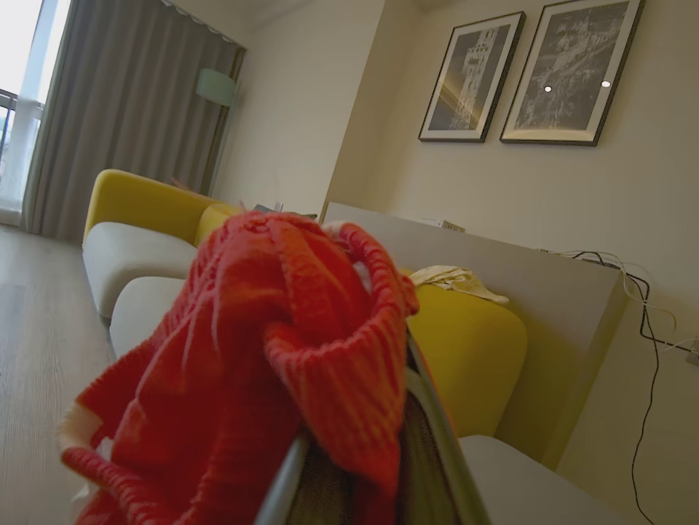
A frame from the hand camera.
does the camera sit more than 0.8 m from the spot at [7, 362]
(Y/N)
Y
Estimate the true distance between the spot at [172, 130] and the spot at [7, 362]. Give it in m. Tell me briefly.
Roughly 2.29 m.
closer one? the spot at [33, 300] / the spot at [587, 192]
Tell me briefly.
The spot at [587, 192] is the nearer one.
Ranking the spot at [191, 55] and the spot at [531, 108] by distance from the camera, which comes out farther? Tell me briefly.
That would be the spot at [191, 55].
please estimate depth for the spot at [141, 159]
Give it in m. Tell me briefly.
Approximately 2.90 m.
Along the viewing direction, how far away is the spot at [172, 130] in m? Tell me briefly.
Approximately 2.97 m.
